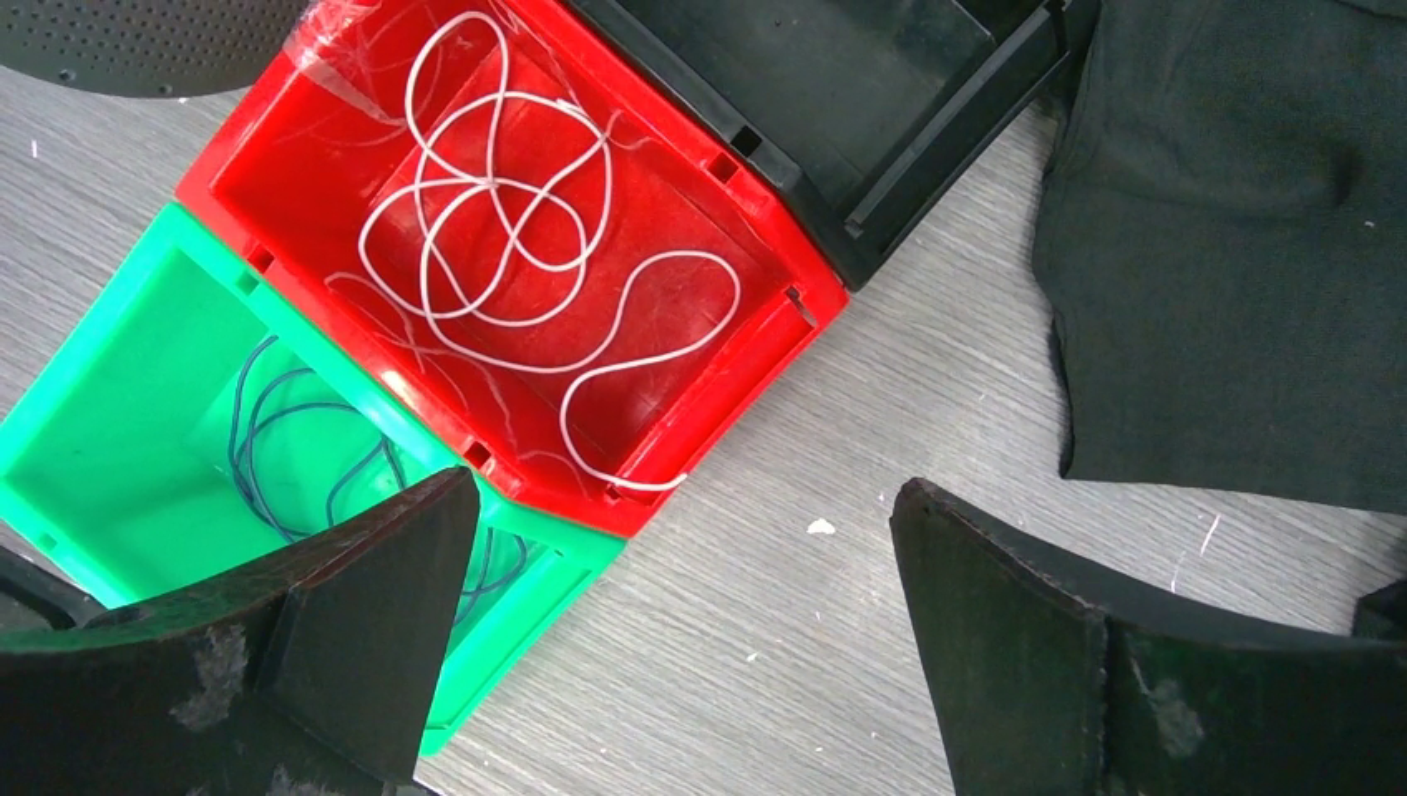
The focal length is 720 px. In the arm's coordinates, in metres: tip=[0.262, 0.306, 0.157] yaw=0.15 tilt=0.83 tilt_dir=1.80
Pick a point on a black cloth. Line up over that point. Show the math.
Black cloth: pixel (1228, 249)
Going straight down, the gripper lands at: (708, 442)
Offset right in the picture ≈ 0.191 m
Offset up in the picture ≈ 0.071 m
Picture right, in the arm's axes = (cos(yaw), sin(yaw)) = (cos(0.15), sin(0.15)) = (0.989, 0.149)
Picture up, in the arm's axes = (-sin(yaw), cos(yaw)) = (-0.149, 0.989)
Move = offset right × picture right + offset up × picture up = 0.191 × (0.989, 0.149) + 0.071 × (-0.149, 0.989) = (0.178, 0.099) m
Target = tip + move = (0.262, 0.306) + (0.178, 0.099) = (0.440, 0.405) m
Length of the move = √(0.178² + 0.099²) = 0.204 m
Lined up to begin with (within 0.02 m)? 0.204 ≥ 0.02, so no
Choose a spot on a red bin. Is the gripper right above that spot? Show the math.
Red bin: pixel (747, 373)
Going straight down, the gripper lands at: (708, 442)
Offset right in the picture ≈ 0.014 m
Offset up in the picture ≈ 0.025 m
Picture right, in the arm's axes = (cos(yaw), sin(yaw)) = (cos(0.15), sin(0.15)) = (0.989, 0.149)
Picture up, in the arm's axes = (-sin(yaw), cos(yaw)) = (-0.149, 0.989)
Move = offset right × picture right + offset up × picture up = 0.014 × (0.989, 0.149) + 0.025 × (-0.149, 0.989) = (0.010, 0.027) m
Target = tip + move = (0.262, 0.306) + (0.010, 0.027) = (0.272, 0.333) m
Length of the move = √(0.010² + 0.027²) = 0.029 m
Lined up (within 0.02 m)? 0.029 ≥ 0.02, so no
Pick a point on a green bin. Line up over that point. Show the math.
Green bin: pixel (100, 382)
Going straight down, the gripper lands at: (708, 442)
Offset right in the picture ≈ -0.201 m
Offset up in the picture ≈ 0.021 m
Picture right, in the arm's axes = (cos(yaw), sin(yaw)) = (cos(0.15), sin(0.15)) = (0.989, 0.149)
Picture up, in the arm's axes = (-sin(yaw), cos(yaw)) = (-0.149, 0.989)
Move = offset right × picture right + offset up × picture up = -0.201 × (0.989, 0.149) + 0.021 × (-0.149, 0.989) = (-0.202, -0.009) m
Target = tip + move = (0.262, 0.306) + (-0.202, -0.009) = (0.060, 0.297) m
Length of the move = √((-0.202)² + (-0.009)²) = 0.202 m
Lined up to begin with (within 0.02 m)? 0.202 ≥ 0.02, so no
